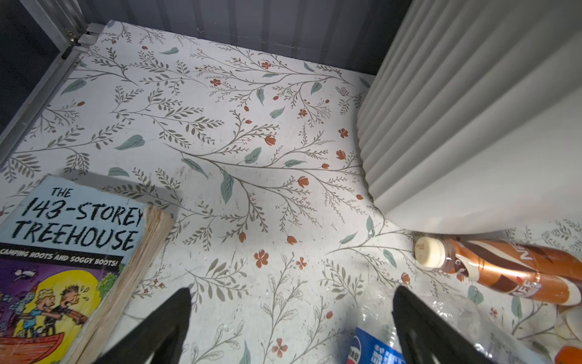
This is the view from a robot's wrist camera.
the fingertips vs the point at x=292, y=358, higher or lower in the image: higher
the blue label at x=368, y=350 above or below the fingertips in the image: below
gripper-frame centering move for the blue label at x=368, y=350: right by 6.7 cm / down by 11.0 cm
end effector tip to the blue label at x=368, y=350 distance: 13.3 cm
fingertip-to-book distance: 20.7 cm
